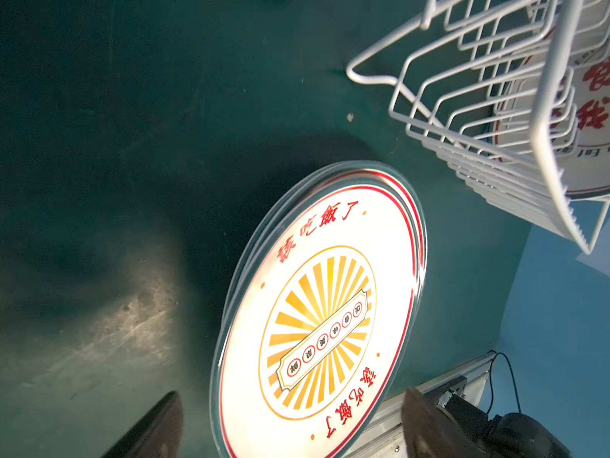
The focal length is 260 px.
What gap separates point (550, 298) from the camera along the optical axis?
0.591 meters

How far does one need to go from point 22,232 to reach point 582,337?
33.67 inches

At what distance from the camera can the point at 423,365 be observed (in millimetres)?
378

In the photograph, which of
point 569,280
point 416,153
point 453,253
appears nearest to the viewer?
point 416,153

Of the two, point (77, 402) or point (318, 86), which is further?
point (318, 86)

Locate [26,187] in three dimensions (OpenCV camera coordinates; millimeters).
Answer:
(-106, -15, 93)

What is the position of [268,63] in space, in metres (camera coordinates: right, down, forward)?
(-0.020, -0.082, 0.140)

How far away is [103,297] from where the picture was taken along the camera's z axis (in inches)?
4.51

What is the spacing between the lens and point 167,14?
0.109 meters

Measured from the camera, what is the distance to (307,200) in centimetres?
13.8

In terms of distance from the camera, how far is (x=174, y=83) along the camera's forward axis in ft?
0.380

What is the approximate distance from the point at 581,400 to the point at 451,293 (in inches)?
18.31

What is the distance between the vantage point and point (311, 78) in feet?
0.519

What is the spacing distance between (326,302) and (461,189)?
9.28 inches

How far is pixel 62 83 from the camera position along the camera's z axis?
9.4cm

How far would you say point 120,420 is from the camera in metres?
0.129

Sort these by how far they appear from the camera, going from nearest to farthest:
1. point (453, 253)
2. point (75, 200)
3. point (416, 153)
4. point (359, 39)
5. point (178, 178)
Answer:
point (75, 200) → point (178, 178) → point (359, 39) → point (416, 153) → point (453, 253)

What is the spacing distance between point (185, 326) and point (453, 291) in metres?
0.376

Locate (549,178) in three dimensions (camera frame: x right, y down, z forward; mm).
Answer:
(98, -19, 110)

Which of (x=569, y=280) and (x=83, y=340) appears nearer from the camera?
(x=83, y=340)

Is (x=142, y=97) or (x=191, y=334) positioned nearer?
(x=142, y=97)

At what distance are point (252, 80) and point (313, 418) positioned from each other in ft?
0.749

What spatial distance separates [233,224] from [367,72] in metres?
0.135
